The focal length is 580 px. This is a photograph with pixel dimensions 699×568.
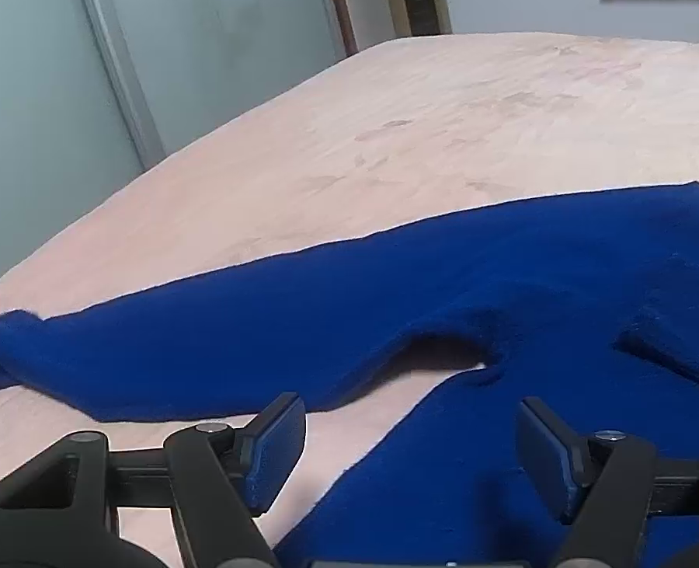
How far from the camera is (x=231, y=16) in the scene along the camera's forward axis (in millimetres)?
1154

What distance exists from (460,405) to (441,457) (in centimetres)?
2.8

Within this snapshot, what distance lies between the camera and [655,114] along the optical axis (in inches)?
16.18

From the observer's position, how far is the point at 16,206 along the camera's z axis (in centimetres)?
81.0

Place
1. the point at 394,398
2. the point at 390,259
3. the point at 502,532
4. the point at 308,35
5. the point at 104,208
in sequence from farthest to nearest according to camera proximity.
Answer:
the point at 308,35 > the point at 104,208 > the point at 390,259 > the point at 394,398 > the point at 502,532

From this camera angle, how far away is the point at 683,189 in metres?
0.310

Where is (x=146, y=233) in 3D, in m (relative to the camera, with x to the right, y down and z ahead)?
(-0.166, -0.040, 0.450)

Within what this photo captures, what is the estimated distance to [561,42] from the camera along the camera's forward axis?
0.624 metres

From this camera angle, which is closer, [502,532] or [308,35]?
[502,532]

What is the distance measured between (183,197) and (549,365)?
1.190 feet

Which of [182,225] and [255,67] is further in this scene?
[255,67]

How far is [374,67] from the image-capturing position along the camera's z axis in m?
0.684

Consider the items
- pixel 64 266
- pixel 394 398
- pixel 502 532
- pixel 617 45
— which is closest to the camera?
pixel 502 532

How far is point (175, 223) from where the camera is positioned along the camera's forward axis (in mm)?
450

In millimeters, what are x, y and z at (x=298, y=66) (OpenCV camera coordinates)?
(-137, -543, 1385)

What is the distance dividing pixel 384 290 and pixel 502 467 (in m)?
0.112

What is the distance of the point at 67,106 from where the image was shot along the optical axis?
34.17 inches

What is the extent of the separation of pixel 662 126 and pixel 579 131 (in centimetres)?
6.9

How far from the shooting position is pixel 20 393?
1.013 feet

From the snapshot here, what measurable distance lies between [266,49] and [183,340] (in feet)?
3.757

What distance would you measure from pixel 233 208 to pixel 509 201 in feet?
0.691

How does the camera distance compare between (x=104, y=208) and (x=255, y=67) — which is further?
(x=255, y=67)

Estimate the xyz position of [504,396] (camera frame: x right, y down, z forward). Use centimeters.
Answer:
(6.1, 4.5, 22.1)
